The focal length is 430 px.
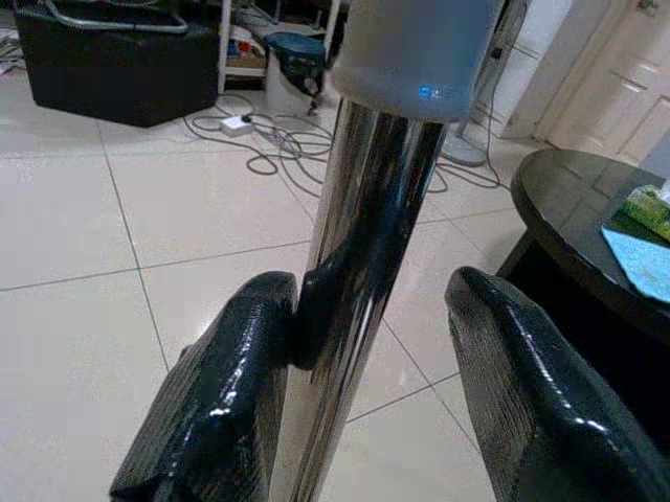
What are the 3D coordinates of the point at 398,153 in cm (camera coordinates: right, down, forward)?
(1.0, -1.6, 7.0)

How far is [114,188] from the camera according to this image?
1.17 meters

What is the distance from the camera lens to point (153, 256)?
1.01 metres

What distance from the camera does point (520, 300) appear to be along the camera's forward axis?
3.08 inches

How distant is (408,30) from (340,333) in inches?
2.32

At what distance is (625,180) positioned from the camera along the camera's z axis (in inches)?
45.94

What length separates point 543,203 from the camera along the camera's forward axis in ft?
3.07

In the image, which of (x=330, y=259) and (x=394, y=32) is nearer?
(x=394, y=32)

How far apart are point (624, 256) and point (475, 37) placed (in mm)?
940

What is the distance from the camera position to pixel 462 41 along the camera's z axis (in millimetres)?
65

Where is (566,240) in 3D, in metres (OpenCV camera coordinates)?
(0.450, -0.019, 0.839)

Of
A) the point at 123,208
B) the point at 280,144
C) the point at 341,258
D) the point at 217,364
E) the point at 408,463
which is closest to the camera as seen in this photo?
the point at 217,364

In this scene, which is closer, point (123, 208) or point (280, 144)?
point (123, 208)

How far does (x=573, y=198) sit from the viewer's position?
99.5cm

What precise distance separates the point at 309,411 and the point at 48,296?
97.1cm

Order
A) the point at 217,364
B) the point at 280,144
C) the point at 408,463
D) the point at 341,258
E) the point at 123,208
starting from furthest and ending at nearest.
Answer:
the point at 280,144
the point at 123,208
the point at 408,463
the point at 341,258
the point at 217,364

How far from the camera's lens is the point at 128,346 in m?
0.84

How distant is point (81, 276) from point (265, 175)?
25.60 inches

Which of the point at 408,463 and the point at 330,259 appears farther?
the point at 408,463

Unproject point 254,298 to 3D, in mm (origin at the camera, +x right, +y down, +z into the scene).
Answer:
(-16, 9, 82)

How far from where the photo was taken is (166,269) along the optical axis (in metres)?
1.00

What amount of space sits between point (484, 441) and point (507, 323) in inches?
0.89
